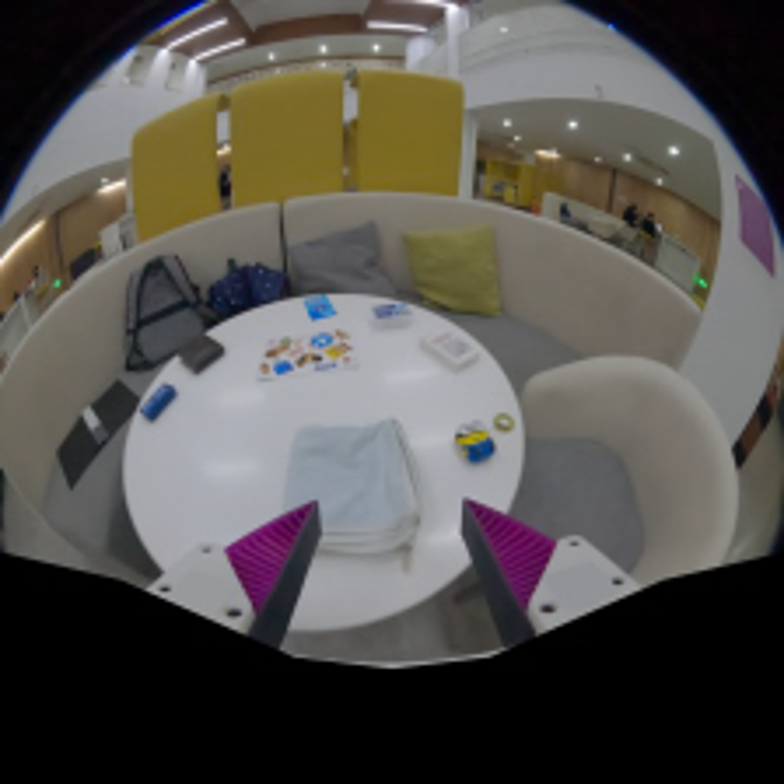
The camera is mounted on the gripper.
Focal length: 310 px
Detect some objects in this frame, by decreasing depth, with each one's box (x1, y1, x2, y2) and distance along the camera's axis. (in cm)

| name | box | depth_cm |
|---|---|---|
| yellow-green pillow | [402, 228, 500, 315] | 123.2 |
| gray pillow | [287, 220, 396, 298] | 122.6 |
| gray backpack | [126, 256, 214, 371] | 99.5 |
| blue packet | [304, 294, 336, 322] | 80.0 |
| white box | [371, 301, 413, 329] | 71.8 |
| sticker sheet | [259, 329, 357, 382] | 65.6 |
| white box | [420, 332, 480, 368] | 64.1 |
| black wallet | [178, 336, 224, 374] | 62.0 |
| blue can | [140, 385, 178, 420] | 52.6 |
| small green ring | [494, 413, 514, 430] | 52.3 |
| light blue folded cloth | [284, 420, 420, 553] | 42.3 |

